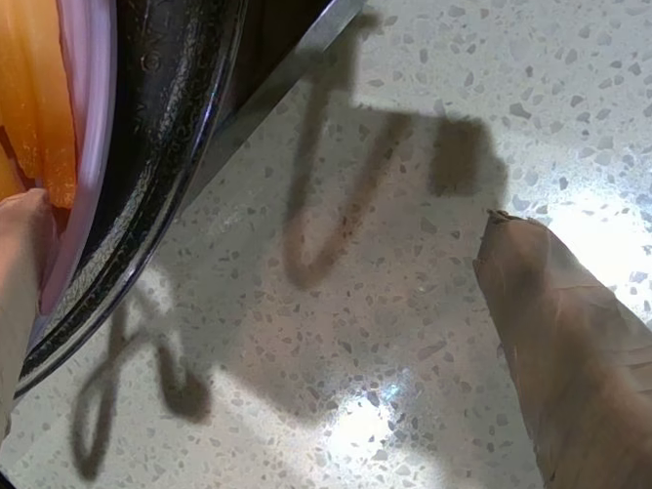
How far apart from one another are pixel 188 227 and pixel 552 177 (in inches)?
4.16

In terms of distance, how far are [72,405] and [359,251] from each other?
0.119 metres

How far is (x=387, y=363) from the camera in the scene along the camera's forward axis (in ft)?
0.658

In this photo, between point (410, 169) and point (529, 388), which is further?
point (410, 169)

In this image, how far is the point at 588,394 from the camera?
97mm

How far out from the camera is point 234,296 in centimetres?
20.2

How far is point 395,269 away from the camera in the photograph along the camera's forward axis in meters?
0.194

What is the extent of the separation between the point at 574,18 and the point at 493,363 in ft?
0.317

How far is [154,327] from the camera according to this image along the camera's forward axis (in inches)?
8.15

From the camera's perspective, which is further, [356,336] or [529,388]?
[356,336]

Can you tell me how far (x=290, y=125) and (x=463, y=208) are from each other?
0.055 meters

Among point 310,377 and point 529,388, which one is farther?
point 310,377

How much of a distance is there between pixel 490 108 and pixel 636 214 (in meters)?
0.047

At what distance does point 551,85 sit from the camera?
179 mm

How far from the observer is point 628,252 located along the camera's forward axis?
7.31 inches

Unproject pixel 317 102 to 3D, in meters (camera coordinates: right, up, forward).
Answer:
(-0.003, 0.041, 0.186)

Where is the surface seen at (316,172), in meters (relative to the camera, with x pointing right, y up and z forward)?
(-0.004, 0.021, 0.190)

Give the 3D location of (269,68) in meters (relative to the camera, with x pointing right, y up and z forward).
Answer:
(-0.015, 0.044, 0.159)

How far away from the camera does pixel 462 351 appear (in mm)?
197

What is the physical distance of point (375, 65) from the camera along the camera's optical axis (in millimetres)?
182

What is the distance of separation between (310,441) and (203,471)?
0.041 meters
